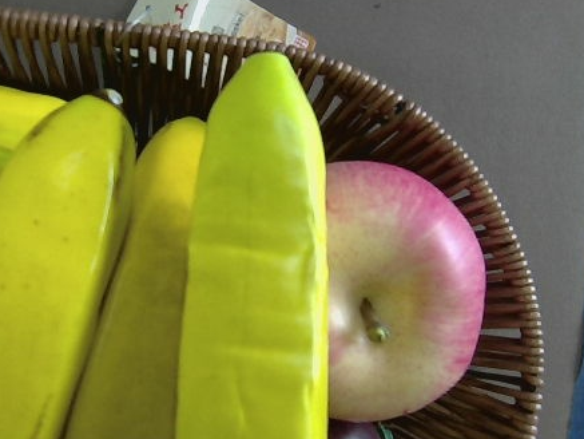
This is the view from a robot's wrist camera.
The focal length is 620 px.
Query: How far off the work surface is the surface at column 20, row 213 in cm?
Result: Its height is 10 centimetres.
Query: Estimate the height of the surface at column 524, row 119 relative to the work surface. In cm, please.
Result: It's 0 centimetres up.
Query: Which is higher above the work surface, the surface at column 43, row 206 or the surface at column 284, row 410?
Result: It's the surface at column 284, row 410.
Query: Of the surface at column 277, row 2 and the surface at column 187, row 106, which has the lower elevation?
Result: It's the surface at column 277, row 2.
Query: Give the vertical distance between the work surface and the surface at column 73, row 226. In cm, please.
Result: It's 10 centimetres up.
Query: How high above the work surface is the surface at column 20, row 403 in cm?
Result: Its height is 11 centimetres.
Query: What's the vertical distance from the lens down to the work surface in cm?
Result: It's 26 centimetres up.
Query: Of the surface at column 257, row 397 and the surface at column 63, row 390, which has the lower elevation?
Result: The surface at column 63, row 390 is lower.
